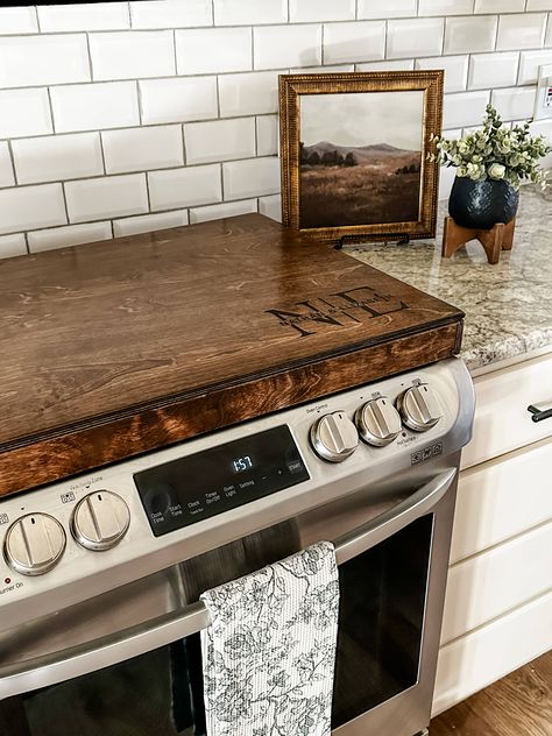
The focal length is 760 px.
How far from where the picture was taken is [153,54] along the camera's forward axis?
1.29 m

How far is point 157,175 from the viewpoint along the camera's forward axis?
139 centimetres

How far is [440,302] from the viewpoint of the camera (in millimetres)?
1010

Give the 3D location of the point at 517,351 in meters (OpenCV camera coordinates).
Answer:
(0.34, -0.02, 1.08)

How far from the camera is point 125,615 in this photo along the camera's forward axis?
82cm

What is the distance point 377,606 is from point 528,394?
15.4 inches

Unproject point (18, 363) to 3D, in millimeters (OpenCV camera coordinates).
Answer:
(-299, -5, 881)

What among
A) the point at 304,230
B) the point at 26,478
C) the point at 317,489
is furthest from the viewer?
the point at 304,230

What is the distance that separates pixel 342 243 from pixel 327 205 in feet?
0.26

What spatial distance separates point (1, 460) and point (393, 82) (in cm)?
101

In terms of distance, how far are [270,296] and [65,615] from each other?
491mm

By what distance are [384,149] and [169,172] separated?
402 millimetres

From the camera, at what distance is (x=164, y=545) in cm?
79

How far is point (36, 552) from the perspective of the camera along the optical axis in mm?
721

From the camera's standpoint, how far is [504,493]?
1.23 meters

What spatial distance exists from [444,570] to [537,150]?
0.73m

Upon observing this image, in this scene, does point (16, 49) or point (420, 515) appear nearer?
point (420, 515)

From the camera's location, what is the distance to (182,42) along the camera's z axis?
51.6 inches

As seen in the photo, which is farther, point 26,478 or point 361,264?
point 361,264

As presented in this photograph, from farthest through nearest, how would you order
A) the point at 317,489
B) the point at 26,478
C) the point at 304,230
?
the point at 304,230 > the point at 317,489 > the point at 26,478

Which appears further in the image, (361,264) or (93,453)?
(361,264)

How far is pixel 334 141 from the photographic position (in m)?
1.38

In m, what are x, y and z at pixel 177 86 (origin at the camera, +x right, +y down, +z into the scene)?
(-0.17, -0.50, 1.34)
